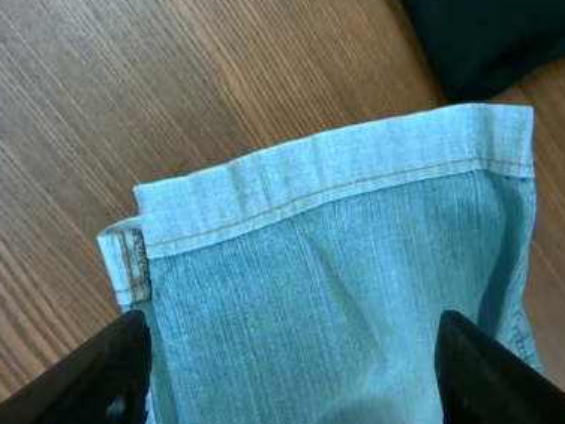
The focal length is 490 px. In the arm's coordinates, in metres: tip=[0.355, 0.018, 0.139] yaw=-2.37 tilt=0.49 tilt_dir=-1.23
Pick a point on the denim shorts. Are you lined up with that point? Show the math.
Denim shorts: at (298, 253)
Spot straight below the gripper: (232, 232)
Offset right in the image ≈ 0.031 m
Offset up in the image ≈ -0.011 m
Image right, in the arm's axes = (cos(yaw), sin(yaw)) = (cos(-2.37), sin(-2.37)) = (-0.717, -0.697)
Image up, in the arm's axes = (-sin(yaw), cos(yaw)) = (0.697, -0.717)
Move = offset right × image right + offset up × image up = 0.031 × (-0.717, -0.697) + (-0.011) × (0.697, -0.717) = (-0.030, -0.014) m
Goal = tip + move = (0.355, 0.018) + (-0.030, -0.014) = (0.325, 0.004) m
Length of the move = √((-0.030)² + (-0.014)²) = 0.033 m
Lined up (within 0.02 m)? 0.033 ≥ 0.02, so no
